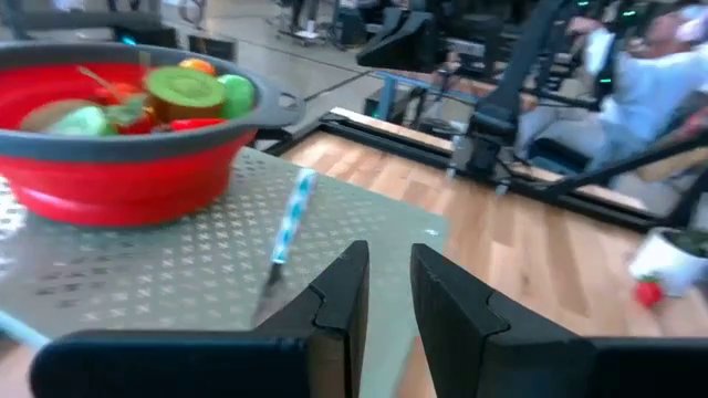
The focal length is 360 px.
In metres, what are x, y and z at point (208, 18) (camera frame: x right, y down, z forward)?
(-2.002, -2.485, 4.812)

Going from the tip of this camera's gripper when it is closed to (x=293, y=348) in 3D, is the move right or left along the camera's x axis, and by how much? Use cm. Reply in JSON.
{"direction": "left", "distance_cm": 1.6}

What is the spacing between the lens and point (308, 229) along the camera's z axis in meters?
0.27

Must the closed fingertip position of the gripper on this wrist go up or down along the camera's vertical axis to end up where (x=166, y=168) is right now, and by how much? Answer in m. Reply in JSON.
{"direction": "up", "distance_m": 0.037}

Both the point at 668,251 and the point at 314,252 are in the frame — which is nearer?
the point at 314,252

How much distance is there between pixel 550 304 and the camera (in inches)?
18.48

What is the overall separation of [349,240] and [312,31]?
5775 millimetres

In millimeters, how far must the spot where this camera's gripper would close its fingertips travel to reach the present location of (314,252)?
145

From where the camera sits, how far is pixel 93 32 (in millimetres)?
2902

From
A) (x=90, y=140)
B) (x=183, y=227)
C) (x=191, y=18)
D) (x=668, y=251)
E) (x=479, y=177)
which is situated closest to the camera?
(x=90, y=140)

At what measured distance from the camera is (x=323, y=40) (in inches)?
214.27

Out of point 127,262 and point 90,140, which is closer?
point 90,140

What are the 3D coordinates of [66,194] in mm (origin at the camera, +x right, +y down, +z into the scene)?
(-158, -4, 193)

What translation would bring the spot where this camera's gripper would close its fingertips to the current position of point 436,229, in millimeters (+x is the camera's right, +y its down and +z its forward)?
(56, 4, 188)

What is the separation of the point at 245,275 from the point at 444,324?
0.17m

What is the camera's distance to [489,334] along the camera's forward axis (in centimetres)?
5.8

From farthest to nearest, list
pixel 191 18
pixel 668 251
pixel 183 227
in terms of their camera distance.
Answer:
pixel 191 18, pixel 668 251, pixel 183 227

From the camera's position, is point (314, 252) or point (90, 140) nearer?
point (90, 140)

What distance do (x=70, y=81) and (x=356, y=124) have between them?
65.6 centimetres

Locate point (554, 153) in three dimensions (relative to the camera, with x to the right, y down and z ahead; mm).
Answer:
(1094, -266, 1959)

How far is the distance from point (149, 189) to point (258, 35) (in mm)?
5516

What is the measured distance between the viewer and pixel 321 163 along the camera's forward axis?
708mm

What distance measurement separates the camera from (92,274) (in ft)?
0.65

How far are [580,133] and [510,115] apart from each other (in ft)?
5.03

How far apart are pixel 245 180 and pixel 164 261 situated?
111 millimetres

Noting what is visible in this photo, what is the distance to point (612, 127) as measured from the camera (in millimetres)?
1738

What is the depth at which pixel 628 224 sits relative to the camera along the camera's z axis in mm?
687
